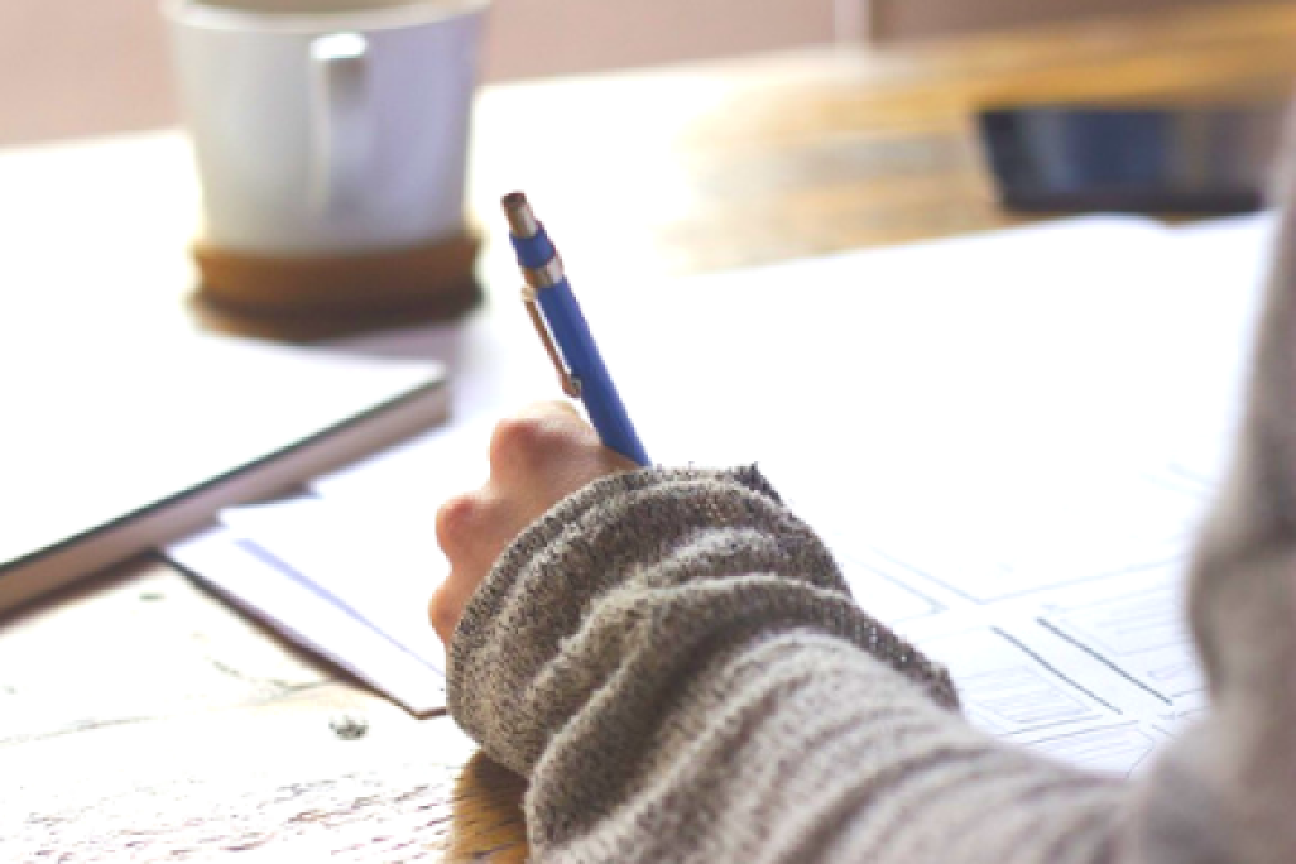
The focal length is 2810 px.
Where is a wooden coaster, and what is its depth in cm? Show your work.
Pixel: (333, 288)
Opposite edges: (193, 299), (474, 281)
Span in pixels = √((474 - 193)² + (299 - 281)²) = 282 px
Real span ≈ 10.4 cm
Depth = focal length · real span / span in pixels = 2810 · 10.4 / 282 = 103.6 cm
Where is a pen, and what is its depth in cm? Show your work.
Pixel: (566, 330)
Opposite edges: (504, 197), (638, 463)
Span in pixels = √((638 - 504)² + (463 - 197)²) = 298 px
Real span ≈ 7.7 cm
Depth = focal length · real span / span in pixels = 2810 · 7.7 / 298 = 72.6 cm
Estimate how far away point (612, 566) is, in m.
0.655
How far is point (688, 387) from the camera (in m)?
0.923
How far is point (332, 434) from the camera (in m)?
0.866
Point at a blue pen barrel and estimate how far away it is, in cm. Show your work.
Pixel: (589, 371)
Opposite edges: (549, 287), (638, 463)
Span in pixels = √((638 - 549)² + (463 - 287)²) = 197 px
Real span ≈ 5.1 cm
Depth = focal length · real span / span in pixels = 2810 · 5.1 / 197 = 72.7 cm
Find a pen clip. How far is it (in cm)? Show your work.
Pixel: (549, 342)
Opposite edges: (524, 287), (576, 398)
Span in pixels = √((576 - 524)² + (398 - 287)²) = 123 px
Real span ≈ 3.2 cm
Depth = focal length · real span / span in pixels = 2810 · 3.2 / 123 = 73.1 cm
